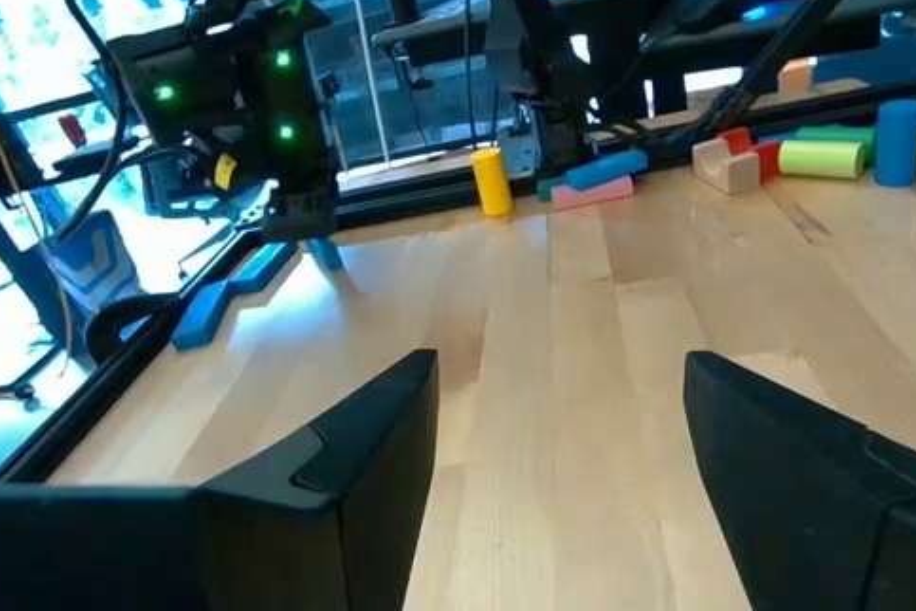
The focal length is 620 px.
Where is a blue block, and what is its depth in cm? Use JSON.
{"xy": [609, 167], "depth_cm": 56.7}
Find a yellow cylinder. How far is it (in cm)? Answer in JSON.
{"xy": [488, 158], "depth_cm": 57.6}
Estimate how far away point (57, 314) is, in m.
2.415
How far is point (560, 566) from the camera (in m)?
0.256
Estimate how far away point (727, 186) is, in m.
0.518
